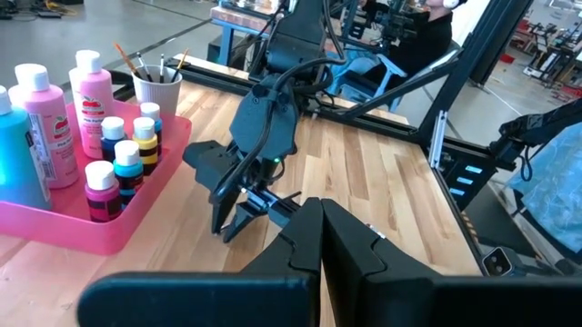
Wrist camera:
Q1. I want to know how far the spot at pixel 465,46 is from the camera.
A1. The spot at pixel 465,46 has a depth from the camera of 680 millimetres.

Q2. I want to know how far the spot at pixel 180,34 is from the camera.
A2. The spot at pixel 180,34 has a depth from the camera of 3777 millimetres.

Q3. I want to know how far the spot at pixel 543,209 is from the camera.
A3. The spot at pixel 543,209 has a depth from the camera of 2077 millimetres.

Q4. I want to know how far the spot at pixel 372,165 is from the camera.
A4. The spot at pixel 372,165 has a depth from the camera of 675 millimetres.

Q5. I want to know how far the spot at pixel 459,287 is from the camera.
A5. The spot at pixel 459,287 has a depth from the camera of 35 millimetres.

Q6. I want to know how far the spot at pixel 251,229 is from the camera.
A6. The spot at pixel 251,229 has a depth from the camera of 436 millimetres.

